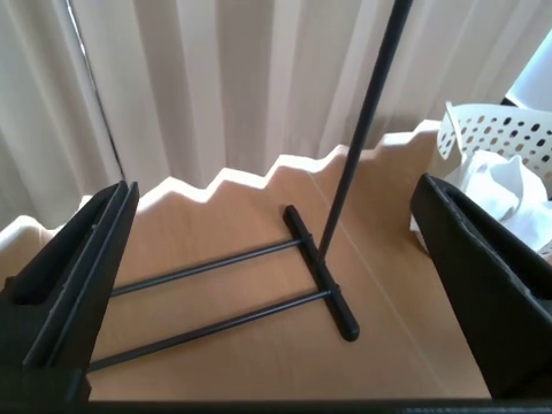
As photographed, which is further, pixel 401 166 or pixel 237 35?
pixel 401 166

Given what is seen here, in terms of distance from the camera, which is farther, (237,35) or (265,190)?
(265,190)

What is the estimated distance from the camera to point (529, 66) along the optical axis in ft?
4.560

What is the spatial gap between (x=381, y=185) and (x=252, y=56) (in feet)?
2.006

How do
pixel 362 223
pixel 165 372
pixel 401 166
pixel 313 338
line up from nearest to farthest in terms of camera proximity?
pixel 165 372 → pixel 313 338 → pixel 362 223 → pixel 401 166

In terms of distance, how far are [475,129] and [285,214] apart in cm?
57.0

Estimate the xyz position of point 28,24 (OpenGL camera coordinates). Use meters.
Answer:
(-0.466, 0.344, -0.665)

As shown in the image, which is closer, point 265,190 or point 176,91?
point 176,91

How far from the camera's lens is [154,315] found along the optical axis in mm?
901

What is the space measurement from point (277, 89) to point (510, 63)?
2.845ft

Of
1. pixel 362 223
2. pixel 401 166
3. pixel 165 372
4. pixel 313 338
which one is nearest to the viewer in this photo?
pixel 165 372

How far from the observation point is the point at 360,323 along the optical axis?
3.102ft

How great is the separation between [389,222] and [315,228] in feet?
0.750

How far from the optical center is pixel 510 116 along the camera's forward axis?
104.5 centimetres

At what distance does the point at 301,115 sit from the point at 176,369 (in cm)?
77.7

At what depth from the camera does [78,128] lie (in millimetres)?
832

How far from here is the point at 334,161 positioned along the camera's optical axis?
1.315m

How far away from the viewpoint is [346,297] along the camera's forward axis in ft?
3.244

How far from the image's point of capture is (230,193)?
3.864 ft

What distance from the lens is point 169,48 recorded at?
79.7 cm

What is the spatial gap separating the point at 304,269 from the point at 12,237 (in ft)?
2.687

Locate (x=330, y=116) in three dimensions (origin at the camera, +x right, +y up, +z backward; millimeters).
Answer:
(161, 272, -1147)

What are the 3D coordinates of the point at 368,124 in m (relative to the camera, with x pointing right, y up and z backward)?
(0.157, 0.141, -0.658)
